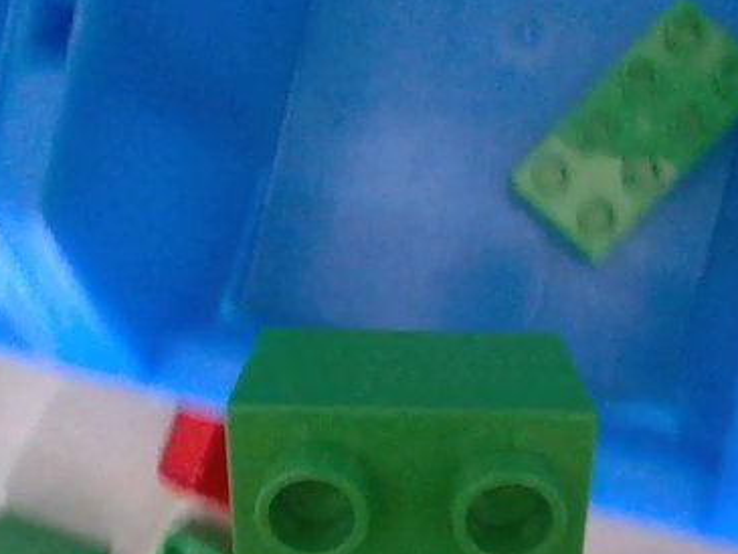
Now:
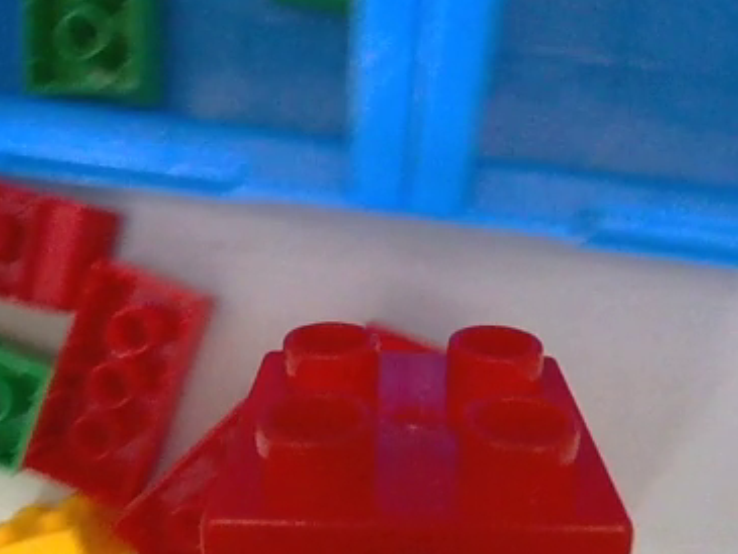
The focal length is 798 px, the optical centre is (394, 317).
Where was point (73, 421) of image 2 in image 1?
out of view
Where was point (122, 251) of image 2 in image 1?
hidden
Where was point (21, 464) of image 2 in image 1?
out of view
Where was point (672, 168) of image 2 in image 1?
out of view
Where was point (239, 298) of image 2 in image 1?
hidden
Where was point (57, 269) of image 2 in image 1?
hidden
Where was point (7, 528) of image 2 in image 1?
out of view
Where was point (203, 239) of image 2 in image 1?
hidden
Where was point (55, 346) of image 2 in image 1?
out of view
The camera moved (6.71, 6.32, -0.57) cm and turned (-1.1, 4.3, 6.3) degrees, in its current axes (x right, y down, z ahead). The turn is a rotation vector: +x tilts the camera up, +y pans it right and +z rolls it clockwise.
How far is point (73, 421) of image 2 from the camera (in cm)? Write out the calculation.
Same point in image 1: out of view, so can't triangulate
Depth ~ 22.3 cm
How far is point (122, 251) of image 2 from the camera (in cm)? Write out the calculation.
Same point in image 1: hidden, so can't triangulate
Depth ~ 24.0 cm
